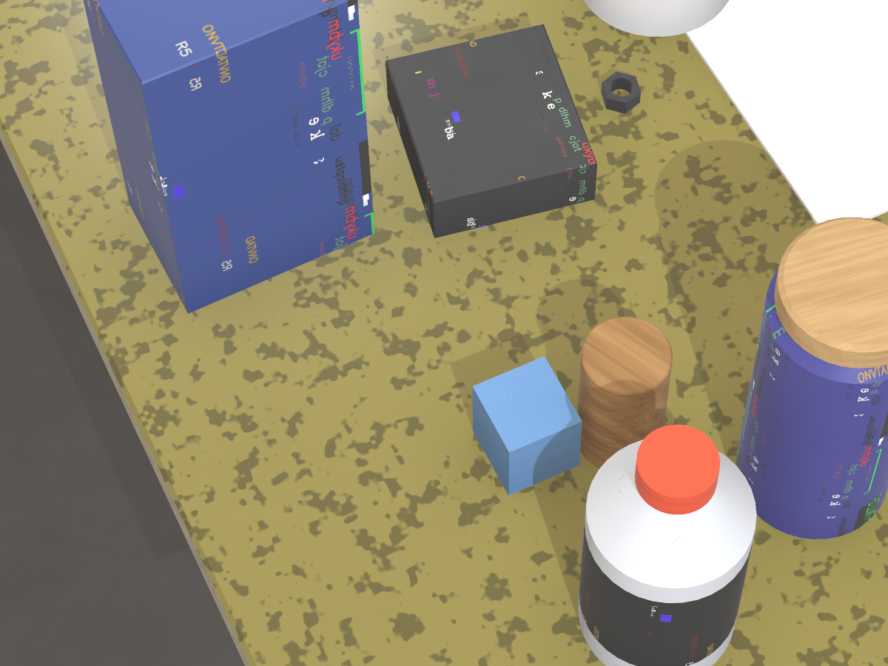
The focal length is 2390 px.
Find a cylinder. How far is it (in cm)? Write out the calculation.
Pixel: (621, 385)
Endpoints: (578, 390), (668, 395)
Apparent size = √((668 − 578)² + (395 − 390)²) = 90 px
Physical size ≈ 3.6 cm
Distance from the camera = focal length × physical size ÷ apparent size = 2390 × 3.6 ÷ 90 = 95.6 cm
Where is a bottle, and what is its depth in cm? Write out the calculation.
Pixel: (664, 551)
Endpoints: (583, 540), (749, 553)
Apparent size = √((749 − 583)² + (553 − 540)²) = 167 px
Physical size ≈ 6.2 cm
Distance from the camera = focal length × physical size ÷ apparent size = 2390 × 6.2 ÷ 167 = 88.7 cm
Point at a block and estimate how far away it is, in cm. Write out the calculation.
Pixel: (526, 425)
Endpoints: (504, 373), (549, 477)
Apparent size = √((549 − 504)² + (477 − 373)²) = 113 px
Physical size ≈ 5.0 cm
Distance from the camera = focal length × physical size ÷ apparent size = 2390 × 5.0 ÷ 113 = 105.8 cm
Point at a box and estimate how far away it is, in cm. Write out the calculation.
Pixel: (490, 130)
Endpoints: (470, 40), (513, 218)
Apparent size = √((513 − 470)² + (218 − 40)²) = 183 px
Physical size ≈ 8.6 cm
Distance from the camera = focal length × physical size ÷ apparent size = 2390 × 8.6 ÷ 183 = 112.3 cm
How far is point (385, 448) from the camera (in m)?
1.009
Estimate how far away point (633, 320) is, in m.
0.961
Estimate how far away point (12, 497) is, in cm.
202.9
